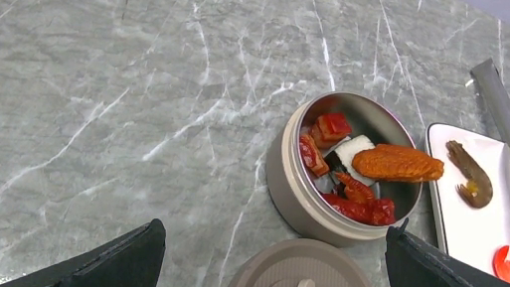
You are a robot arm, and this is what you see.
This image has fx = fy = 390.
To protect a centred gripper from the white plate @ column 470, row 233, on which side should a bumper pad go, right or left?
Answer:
right
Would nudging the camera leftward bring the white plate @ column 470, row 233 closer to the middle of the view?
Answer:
no
